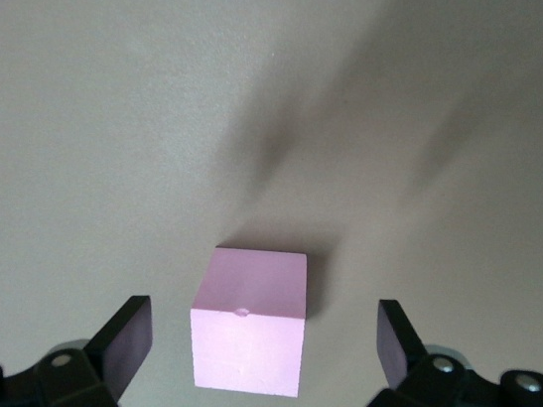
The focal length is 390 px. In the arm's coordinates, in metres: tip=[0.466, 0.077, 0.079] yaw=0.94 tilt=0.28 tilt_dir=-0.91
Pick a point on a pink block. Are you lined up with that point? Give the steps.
Pink block: at (249, 305)
Spot straight below the gripper: (283, 223)
Gap right in the image ≈ -0.015 m
Gap up in the image ≈ -0.024 m
Image right, in the arm's axes = (cos(yaw), sin(yaw)) = (cos(0.94), sin(0.94)) = (0.590, 0.808)
Image up, in the arm's axes = (-sin(yaw), cos(yaw)) = (-0.808, 0.590)
Move = gap right × image right + gap up × image up = -0.015 × (0.590, 0.808) + (-0.024) × (-0.808, 0.590) = (0.011, -0.026) m
Goal = tip + move = (0.466, 0.077) + (0.011, -0.026) = (0.477, 0.051) m
Distance to move = √(0.011² + (-0.026)²) = 0.028 m
Lined up (within 0.02 m)? 0.028 ≥ 0.02, so no
